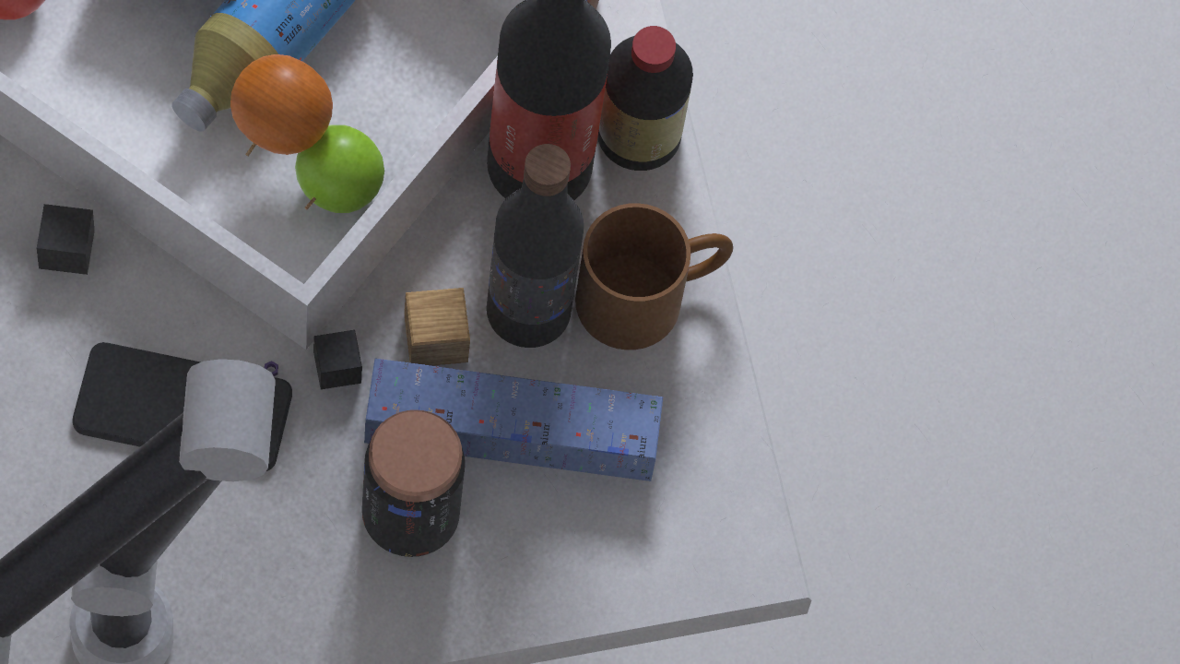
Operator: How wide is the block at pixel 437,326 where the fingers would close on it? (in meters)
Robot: 0.04
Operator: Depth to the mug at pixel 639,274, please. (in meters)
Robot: 3.12
